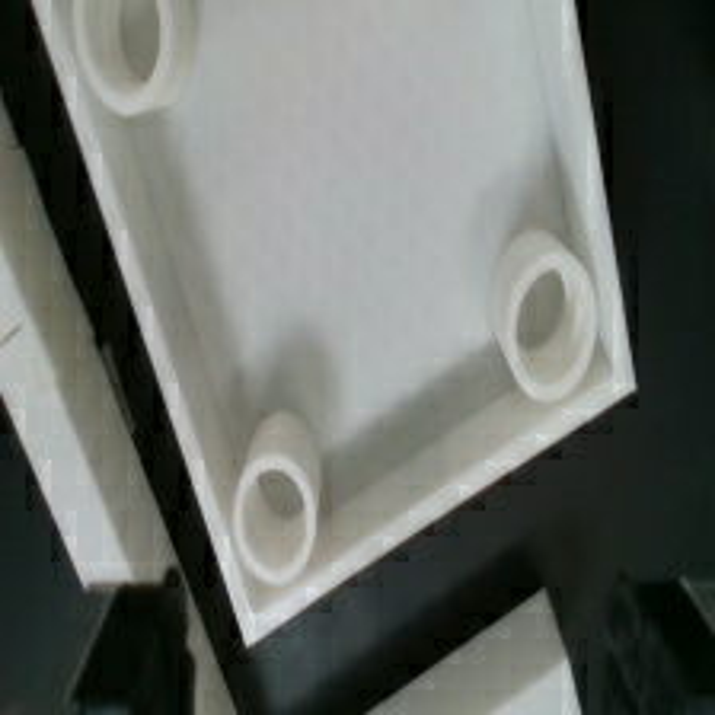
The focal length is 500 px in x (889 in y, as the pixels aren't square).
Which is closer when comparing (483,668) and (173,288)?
(173,288)

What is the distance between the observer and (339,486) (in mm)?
226

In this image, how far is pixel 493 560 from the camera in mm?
234

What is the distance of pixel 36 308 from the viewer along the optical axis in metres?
0.189

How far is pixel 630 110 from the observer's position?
0.652ft

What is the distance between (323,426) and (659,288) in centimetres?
14.5

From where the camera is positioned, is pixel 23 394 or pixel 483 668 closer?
pixel 23 394

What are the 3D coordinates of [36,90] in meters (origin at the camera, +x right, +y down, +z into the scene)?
(-0.126, -0.057, 0.196)

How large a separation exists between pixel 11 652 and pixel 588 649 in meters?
0.277

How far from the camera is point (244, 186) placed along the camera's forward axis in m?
0.201

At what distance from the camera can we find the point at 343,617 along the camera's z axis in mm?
239

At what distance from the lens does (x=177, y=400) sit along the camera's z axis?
0.189 m

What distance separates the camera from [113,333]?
21.4 centimetres

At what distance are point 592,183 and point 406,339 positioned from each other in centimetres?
7.7

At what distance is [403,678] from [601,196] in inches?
5.97

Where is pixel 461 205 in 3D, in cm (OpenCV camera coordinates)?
(4.0, -3.3, 20.2)

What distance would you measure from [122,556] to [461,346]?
146mm

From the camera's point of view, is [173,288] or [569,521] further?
[569,521]

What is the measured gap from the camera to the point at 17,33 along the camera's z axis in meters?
0.192

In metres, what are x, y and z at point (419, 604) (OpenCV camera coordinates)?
(0.027, 0.067, 0.238)
